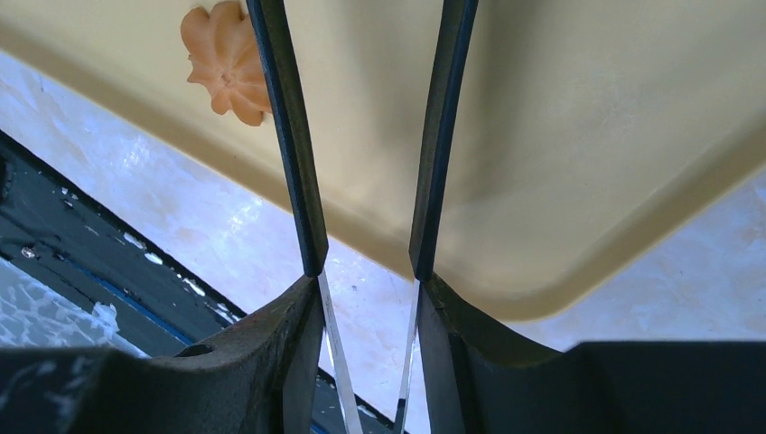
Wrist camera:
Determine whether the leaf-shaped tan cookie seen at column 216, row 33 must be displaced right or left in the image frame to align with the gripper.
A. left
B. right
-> B
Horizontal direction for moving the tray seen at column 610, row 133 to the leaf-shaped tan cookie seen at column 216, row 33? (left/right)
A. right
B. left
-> B
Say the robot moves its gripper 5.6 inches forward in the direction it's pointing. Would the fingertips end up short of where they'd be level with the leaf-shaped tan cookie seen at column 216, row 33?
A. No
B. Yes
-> A
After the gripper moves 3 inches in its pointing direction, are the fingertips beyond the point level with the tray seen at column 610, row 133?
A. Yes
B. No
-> A
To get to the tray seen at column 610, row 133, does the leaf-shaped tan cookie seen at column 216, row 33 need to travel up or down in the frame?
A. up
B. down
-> B
